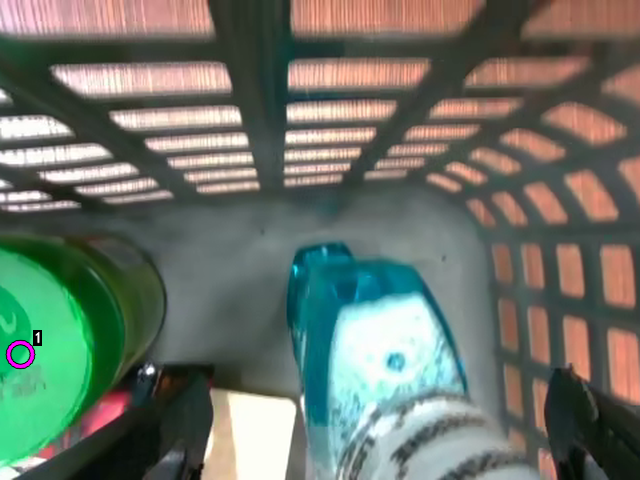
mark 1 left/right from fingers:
10 cm to the left
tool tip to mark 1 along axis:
2 cm
